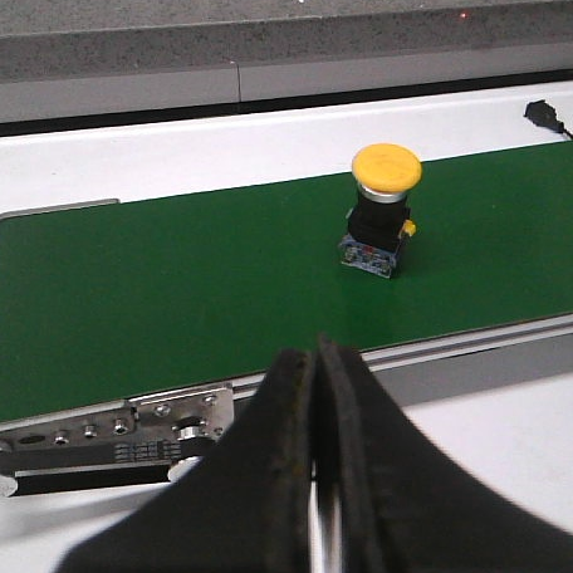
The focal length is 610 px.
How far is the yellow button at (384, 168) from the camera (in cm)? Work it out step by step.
True span ~ 3.6 cm
Edge pixels: (352, 168), (421, 168)
Apparent span = 421 - 352 = 69 px
Distance = focal length * true span / apparent span = 610 * 3.6 / 69 = 31.8 cm
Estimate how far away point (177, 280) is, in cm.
36.7
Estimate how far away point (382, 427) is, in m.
0.09
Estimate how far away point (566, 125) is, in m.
0.60
